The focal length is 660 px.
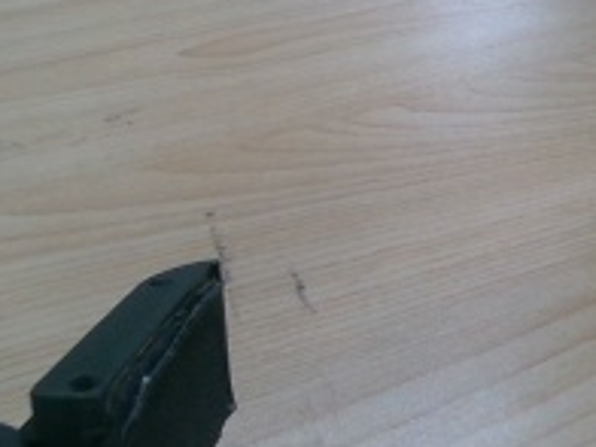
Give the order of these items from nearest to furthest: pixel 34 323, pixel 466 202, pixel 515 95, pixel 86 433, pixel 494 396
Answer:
pixel 86 433
pixel 494 396
pixel 34 323
pixel 466 202
pixel 515 95

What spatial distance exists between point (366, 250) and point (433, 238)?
0.02 metres

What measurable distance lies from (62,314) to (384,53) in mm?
160

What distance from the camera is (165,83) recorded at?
269 mm

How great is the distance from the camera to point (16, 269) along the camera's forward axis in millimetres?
220

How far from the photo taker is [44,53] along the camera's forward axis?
280 mm

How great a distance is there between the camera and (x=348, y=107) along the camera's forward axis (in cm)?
25.8

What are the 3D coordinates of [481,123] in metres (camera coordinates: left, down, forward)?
(-0.072, -0.039, 0.252)

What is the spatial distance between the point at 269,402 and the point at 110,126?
12.4 centimetres

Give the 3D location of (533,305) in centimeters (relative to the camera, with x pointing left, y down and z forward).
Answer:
(-7.6, 2.6, 20.4)

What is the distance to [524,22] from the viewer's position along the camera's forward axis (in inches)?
11.27

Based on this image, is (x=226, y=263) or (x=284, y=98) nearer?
(x=226, y=263)

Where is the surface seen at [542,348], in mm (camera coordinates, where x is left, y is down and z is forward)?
(-76, 38, 195)

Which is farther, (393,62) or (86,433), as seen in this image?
(393,62)

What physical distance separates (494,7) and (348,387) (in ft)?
0.63

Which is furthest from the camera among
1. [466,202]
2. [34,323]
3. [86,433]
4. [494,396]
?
[466,202]

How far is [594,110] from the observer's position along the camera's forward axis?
254 millimetres

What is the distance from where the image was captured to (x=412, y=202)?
0.754 feet

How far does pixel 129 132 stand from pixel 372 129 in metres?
0.09

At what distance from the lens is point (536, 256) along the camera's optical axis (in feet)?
0.70

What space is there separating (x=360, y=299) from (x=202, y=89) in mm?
110

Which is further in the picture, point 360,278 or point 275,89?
point 275,89

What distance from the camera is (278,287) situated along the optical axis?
0.21 meters
